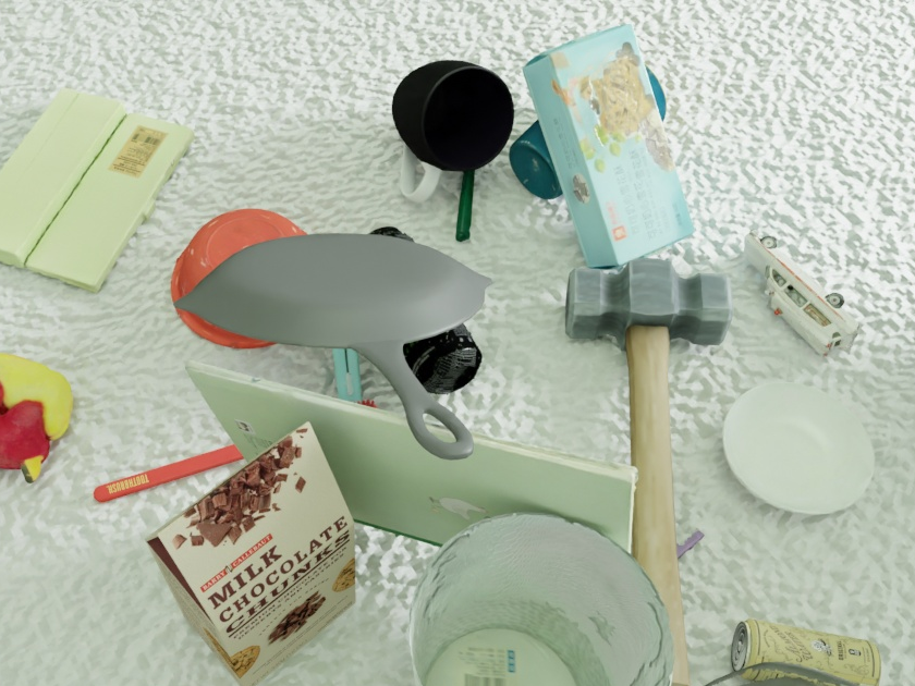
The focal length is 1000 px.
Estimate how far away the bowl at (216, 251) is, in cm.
79.0
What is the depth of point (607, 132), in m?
0.756
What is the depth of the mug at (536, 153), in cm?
84.1
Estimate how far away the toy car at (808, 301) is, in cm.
77.7
